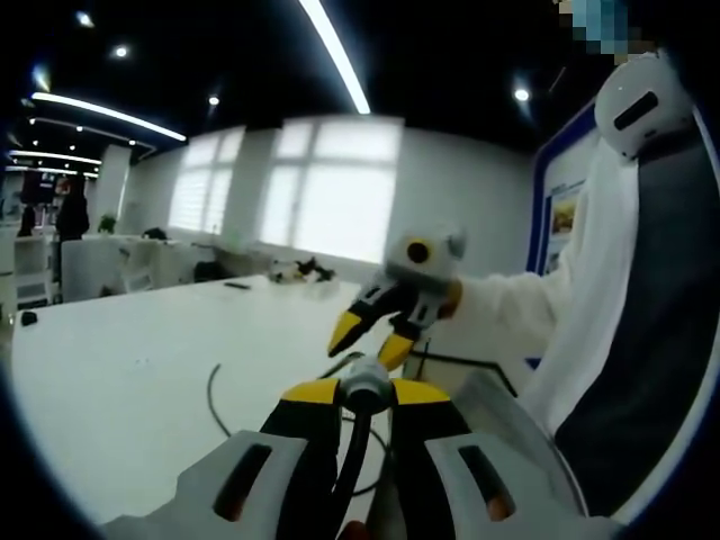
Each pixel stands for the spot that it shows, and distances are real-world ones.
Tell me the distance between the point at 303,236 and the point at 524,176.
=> Just about 2637 mm.
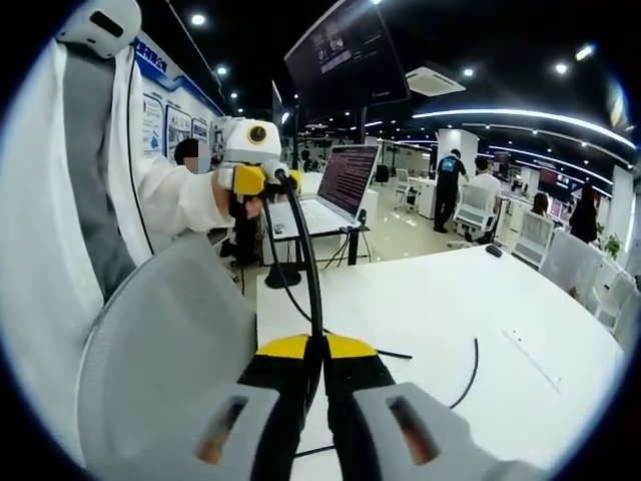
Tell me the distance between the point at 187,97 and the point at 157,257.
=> Just about 3139 mm.
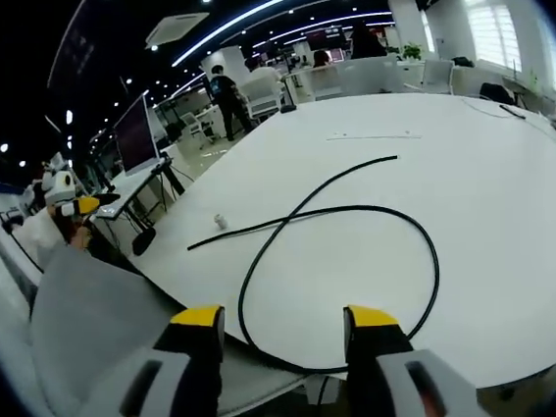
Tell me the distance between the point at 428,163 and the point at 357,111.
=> Just about 500 mm.
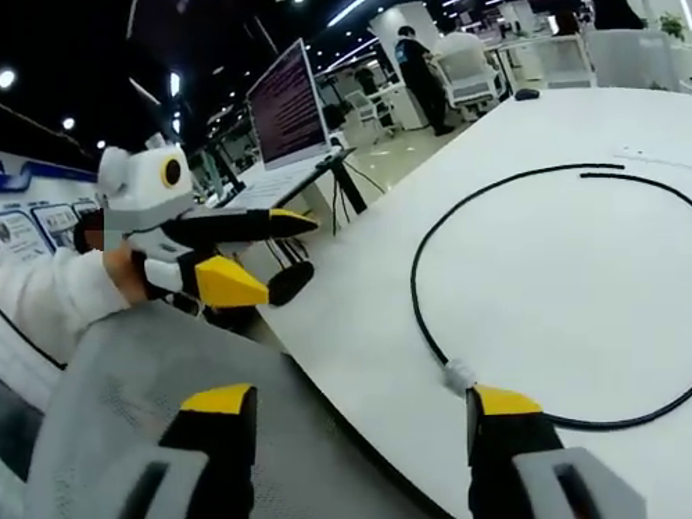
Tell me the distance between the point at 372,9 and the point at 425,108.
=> Just about 3216 mm.
